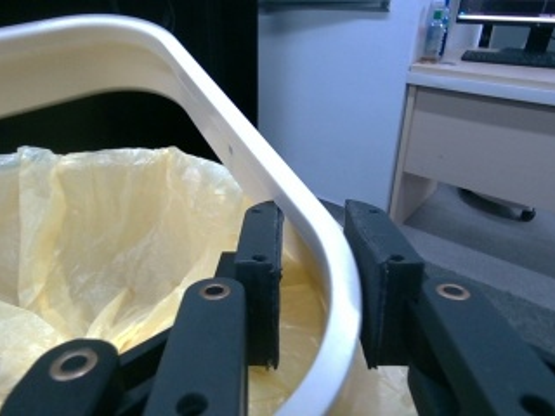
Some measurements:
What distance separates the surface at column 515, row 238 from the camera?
5 feet

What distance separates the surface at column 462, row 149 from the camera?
4 feet

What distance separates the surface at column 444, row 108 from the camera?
4 feet

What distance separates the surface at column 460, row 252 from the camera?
5 feet

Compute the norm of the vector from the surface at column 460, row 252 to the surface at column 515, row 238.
1 foot

